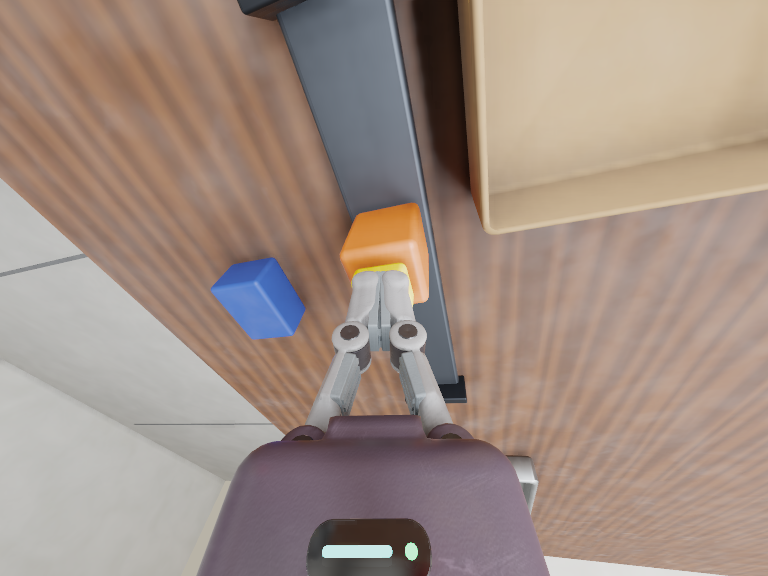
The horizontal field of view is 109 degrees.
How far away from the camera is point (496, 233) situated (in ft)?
0.51

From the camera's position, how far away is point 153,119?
0.621 feet

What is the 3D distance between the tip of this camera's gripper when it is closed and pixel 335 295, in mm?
165

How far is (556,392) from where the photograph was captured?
34.3cm

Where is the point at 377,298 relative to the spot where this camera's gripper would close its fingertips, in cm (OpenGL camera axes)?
(-0.1, 0.1, 1.1)

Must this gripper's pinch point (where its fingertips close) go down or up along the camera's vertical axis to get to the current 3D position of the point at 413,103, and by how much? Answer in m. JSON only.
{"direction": "up", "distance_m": 0.117}

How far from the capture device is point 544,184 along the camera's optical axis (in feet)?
0.59

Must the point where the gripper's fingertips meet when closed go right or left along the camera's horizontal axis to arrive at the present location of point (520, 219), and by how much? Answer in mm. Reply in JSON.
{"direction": "right", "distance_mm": 79}

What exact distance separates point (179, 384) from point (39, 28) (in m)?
2.87

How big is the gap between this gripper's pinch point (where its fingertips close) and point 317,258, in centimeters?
14.7

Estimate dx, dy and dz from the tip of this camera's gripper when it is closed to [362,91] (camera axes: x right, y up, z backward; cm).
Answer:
(-1.1, 11.6, -3.5)

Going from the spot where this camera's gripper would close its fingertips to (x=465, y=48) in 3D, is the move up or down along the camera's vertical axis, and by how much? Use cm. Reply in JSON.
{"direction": "up", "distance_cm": 11.7}

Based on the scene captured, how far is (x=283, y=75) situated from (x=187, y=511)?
552.9 cm

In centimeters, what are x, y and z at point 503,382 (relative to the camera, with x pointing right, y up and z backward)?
(14.9, -11.8, -34.2)

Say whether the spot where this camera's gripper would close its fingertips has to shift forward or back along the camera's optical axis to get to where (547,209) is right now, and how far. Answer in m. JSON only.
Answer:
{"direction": "forward", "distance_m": 0.036}

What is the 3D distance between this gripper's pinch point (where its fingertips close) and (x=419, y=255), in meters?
0.05

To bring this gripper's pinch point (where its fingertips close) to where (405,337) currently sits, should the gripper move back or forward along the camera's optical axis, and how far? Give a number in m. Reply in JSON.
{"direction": "back", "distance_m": 0.029}

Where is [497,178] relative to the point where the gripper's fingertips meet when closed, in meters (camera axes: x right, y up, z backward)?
(0.078, 0.079, -0.065)

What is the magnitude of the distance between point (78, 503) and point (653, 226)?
4.75 meters

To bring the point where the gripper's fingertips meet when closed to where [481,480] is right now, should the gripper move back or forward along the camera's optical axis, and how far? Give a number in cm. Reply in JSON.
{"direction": "back", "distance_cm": 7.1}
